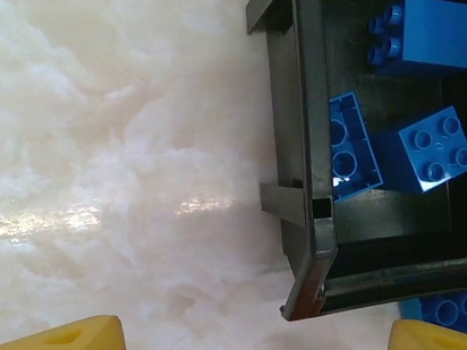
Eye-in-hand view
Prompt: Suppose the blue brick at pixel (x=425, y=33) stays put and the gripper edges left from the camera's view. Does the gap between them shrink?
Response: No.

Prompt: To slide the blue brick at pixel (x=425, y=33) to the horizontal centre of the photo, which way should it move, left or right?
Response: Left.

